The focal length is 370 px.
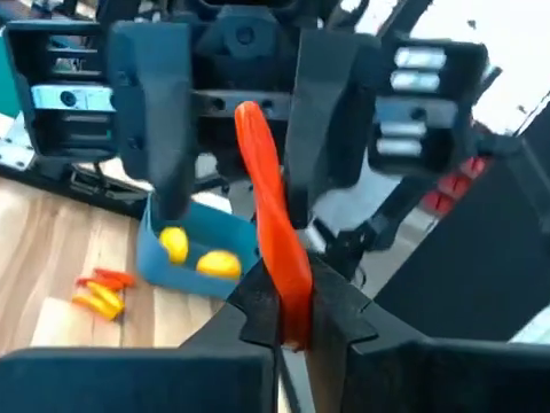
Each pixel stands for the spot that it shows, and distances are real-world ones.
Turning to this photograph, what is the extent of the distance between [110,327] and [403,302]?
6.788 feet

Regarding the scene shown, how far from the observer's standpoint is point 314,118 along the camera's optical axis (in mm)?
114

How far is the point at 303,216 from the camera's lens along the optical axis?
0.097 m

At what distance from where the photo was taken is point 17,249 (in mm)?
439

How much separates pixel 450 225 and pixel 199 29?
7.071 ft

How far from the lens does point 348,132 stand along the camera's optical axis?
5.63 inches

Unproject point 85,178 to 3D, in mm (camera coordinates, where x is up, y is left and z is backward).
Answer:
(46, 313, -594)

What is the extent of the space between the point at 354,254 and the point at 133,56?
742 millimetres

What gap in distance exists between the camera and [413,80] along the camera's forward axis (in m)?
0.155

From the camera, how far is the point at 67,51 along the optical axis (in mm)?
146

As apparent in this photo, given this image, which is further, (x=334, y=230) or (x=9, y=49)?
(x=334, y=230)

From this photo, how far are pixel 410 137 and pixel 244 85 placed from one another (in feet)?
0.251

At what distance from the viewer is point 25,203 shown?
0.506 m

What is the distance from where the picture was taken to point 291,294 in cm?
8.3

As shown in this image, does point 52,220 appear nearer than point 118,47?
No

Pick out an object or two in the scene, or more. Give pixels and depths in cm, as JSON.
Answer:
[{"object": "thin orange-red pepper", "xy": [274, 252], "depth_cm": 8.3}]

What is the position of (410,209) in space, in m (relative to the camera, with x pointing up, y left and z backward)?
(-0.006, -0.281, -0.787)

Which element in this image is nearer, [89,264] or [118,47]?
[118,47]
